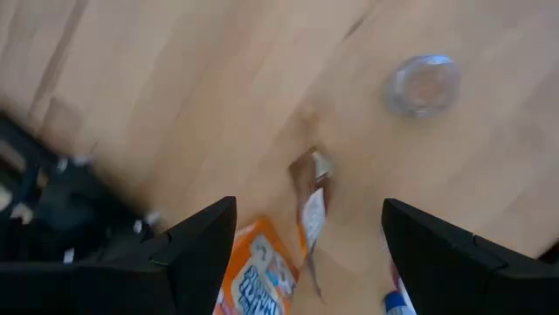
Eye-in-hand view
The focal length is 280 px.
1. Is the orange box @ column 260, row 276 located left or right of the gripper in the camera view? Format: JSON
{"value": "left"}
2. In the image, to move the brown packet to the orange box @ column 260, row 276, is the direction down or up? Format: JSON
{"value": "down"}
